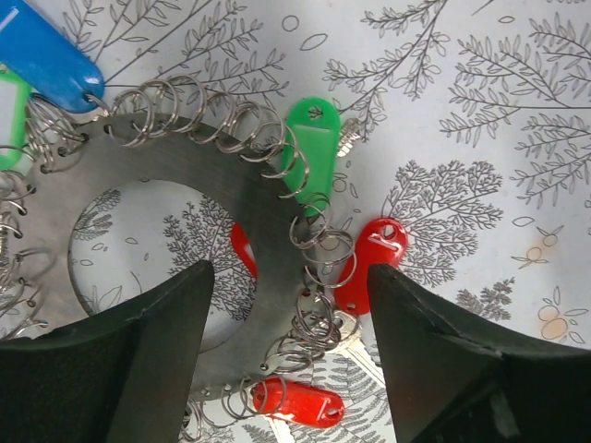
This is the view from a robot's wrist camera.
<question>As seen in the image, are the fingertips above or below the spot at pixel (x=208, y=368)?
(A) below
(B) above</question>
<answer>(B)</answer>
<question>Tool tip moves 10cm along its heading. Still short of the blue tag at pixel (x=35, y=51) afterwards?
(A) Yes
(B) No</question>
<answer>(B)</answer>
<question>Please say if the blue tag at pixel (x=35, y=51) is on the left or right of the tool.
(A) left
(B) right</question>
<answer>(A)</answer>
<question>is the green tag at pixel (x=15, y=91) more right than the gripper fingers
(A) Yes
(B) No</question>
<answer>(B)</answer>
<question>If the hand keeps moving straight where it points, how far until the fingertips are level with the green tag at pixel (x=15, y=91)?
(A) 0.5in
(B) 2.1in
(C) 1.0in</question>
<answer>(B)</answer>
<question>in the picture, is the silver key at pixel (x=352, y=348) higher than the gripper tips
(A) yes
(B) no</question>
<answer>(B)</answer>
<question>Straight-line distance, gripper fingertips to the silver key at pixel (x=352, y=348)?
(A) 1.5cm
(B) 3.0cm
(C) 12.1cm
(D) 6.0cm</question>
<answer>(D)</answer>
